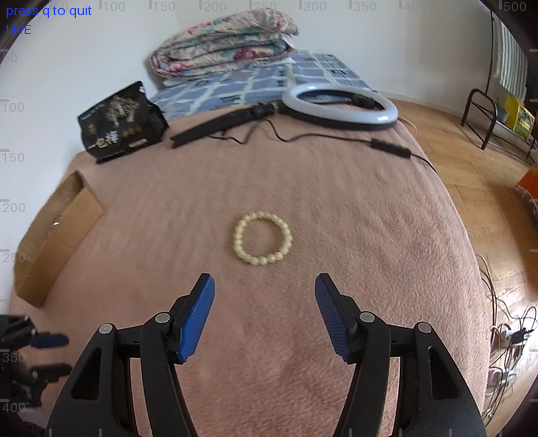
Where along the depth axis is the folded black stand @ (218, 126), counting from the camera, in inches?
13.7in
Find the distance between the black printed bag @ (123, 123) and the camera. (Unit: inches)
13.4in
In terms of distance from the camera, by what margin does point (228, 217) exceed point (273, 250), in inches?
1.3in
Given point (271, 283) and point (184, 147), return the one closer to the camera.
point (271, 283)
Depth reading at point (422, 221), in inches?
7.2in
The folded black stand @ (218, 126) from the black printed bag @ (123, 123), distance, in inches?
9.1in
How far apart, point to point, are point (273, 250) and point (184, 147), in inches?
10.8in
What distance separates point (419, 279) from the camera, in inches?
5.9in
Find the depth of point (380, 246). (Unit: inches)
7.0in
